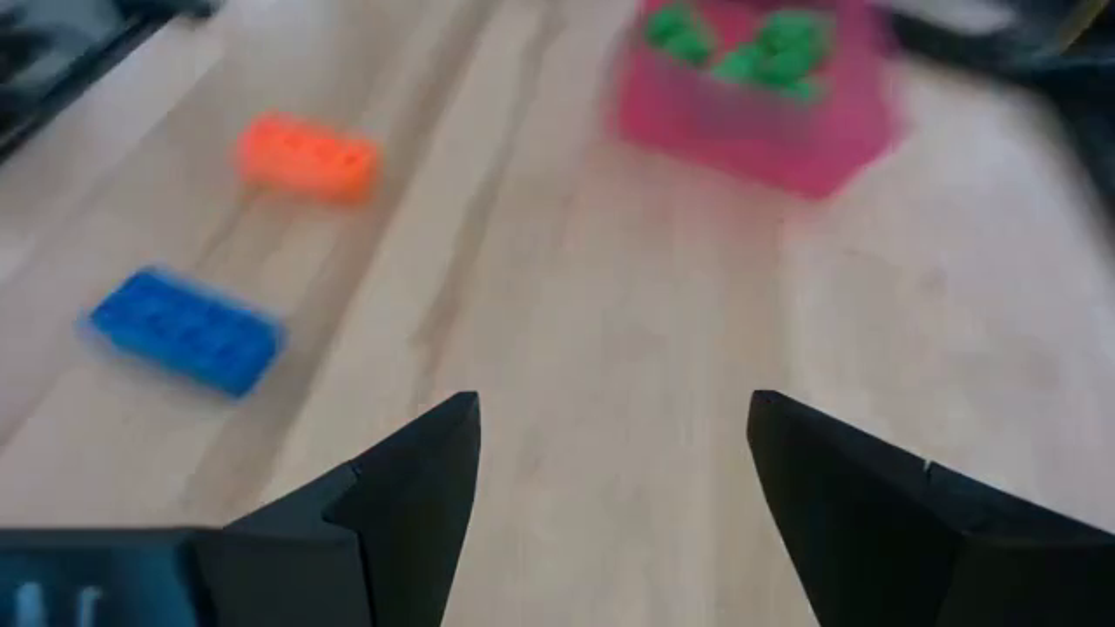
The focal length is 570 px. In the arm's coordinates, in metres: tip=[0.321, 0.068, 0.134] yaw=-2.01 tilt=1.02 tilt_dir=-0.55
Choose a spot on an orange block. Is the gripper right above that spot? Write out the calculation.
Orange block: pixel (310, 154)
Going straight down, the gripper lands at: (524, 581)
Gap right in the picture ~ -0.124 m
Gap up in the picture ~ 0.191 m
Picture right, in the arm's axes = (cos(yaw), sin(yaw)) = (cos(-2.01), sin(-2.01)) = (-0.425, -0.905)
Picture up, in the arm's axes = (-sin(yaw), cos(yaw)) = (0.905, -0.425)
Move = gap right * picture right + gap up * picture up = -0.124 * (-0.425, -0.905) + 0.191 * (0.905, -0.425) = (0.226, 0.031) m
Target = tip + move = (0.321, 0.068) + (0.226, 0.031) = (0.547, 0.099) m
Length of the move = sqrt(0.226**2 + 0.031**2) = 0.228 m
Lined up (within 0.02 m)? 0.228 >= 0.02, so no
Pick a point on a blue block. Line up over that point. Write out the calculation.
Blue block: pixel (187, 328)
Going straight down, the gripper lands at: (524, 581)
Gap right in the picture ~ -0.144 m
Gap up in the picture ~ 0.080 m
Picture right, in the arm's axes = (cos(yaw), sin(yaw)) = (cos(-2.01), sin(-2.01)) = (-0.425, -0.905)
Picture up, in the arm's axes = (-sin(yaw), cos(yaw)) = (0.905, -0.425)
Move = gap right * picture right + gap up * picture up = -0.144 * (-0.425, -0.905) + 0.080 * (0.905, -0.425) = (0.134, 0.096) m
Target = tip + move = (0.321, 0.068) + (0.134, 0.096) = (0.455, 0.164) m
Length of the move = sqrt(0.134**2 + 0.096**2) = 0.165 m
Already lined up (within 0.02 m)? 0.165 >= 0.02, so no
